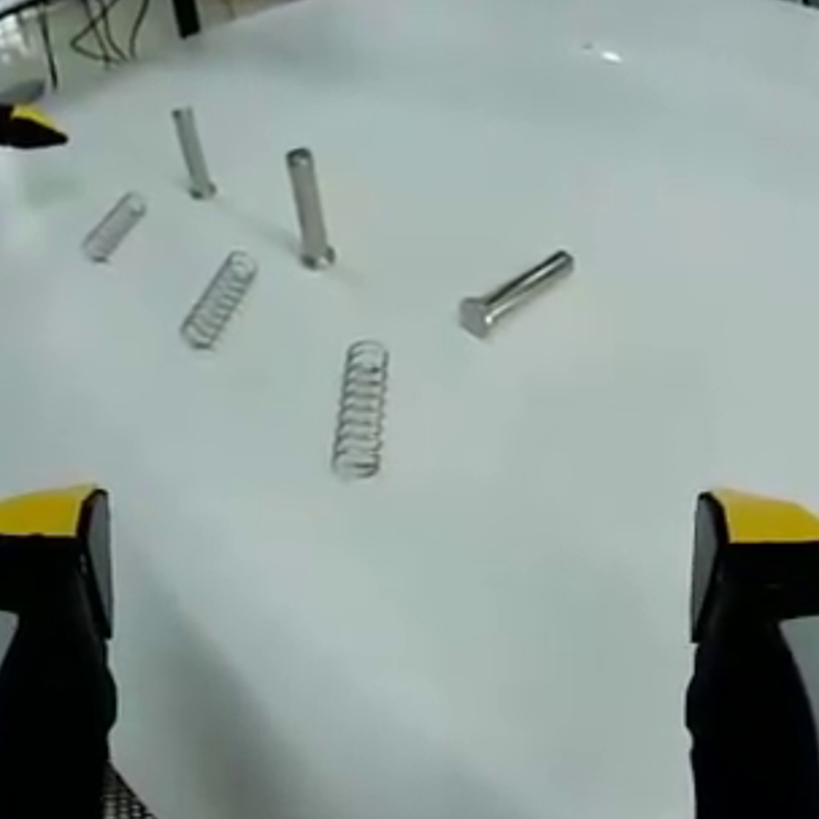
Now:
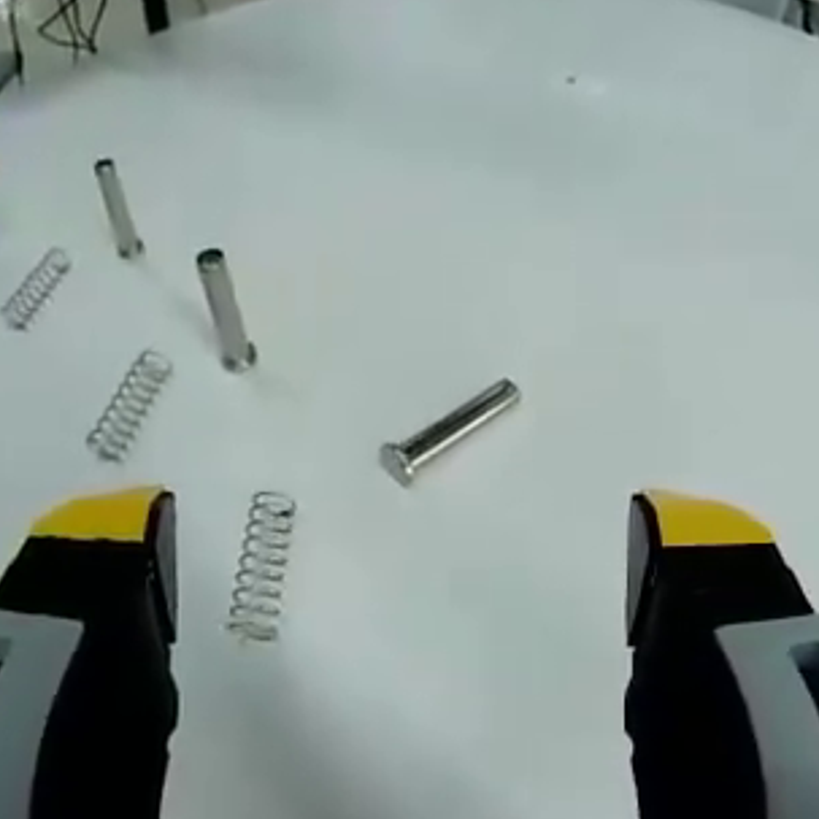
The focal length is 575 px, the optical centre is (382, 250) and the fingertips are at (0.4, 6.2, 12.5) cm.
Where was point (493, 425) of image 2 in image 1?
[554, 286]
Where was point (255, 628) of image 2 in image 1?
[358, 463]
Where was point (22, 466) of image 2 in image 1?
[114, 364]
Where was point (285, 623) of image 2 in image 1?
[385, 456]
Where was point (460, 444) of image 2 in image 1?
[527, 302]
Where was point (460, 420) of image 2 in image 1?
[525, 281]
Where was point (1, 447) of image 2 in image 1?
[90, 353]
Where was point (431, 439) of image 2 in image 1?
[503, 295]
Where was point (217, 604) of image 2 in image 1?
[321, 449]
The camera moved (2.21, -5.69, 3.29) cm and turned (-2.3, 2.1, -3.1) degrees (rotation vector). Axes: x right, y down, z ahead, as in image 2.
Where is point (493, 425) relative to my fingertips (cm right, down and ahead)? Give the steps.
Match in image 1: (554, 286)
Lens distortion: small
Without the rotation = (554, 286) rotated by (2.3, -2.1, 3.1) degrees = (529, 271)
Shift in y = 271 - 425 = -154 px
Pixels from centre = 271 - 250 = 21 px
Depth = (focal length * move down - pixels from centre * move ahead) / shift = (575 * (-5.69) - 21 * 3.29) / (-154) = (-3271.75 - 69.09) / (-154) = -3340.84 / (-154) = 21.7 cm
Right of the camera ~ 4.4 cm
Down from the camera ~ 7.0 cm
Offset = (right, down, depth) - fingertips = (4.4, 7.0, 21.7) - (0.4, 6.2, 12.5) = (4.0, 0.8, 9.2) cm
If I closed now, would that point be between the fingertips? no
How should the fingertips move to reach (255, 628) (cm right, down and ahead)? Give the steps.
Match in image 1: (358, 463)
Lens distortion: too large to triangulate
Depth by eye ~ 15.1 cm
Right of the camera ~ -4.1 cm
Down from the camera ~ 12.1 cm
Offset = (right, down, depth) - fingertips = (-4.1, 12.1, 15.1) - (0.4, 6.2, 12.5) = (-4.5, 5.9, 2.6) cm
If I closed now, would that point be between the fingertips? no
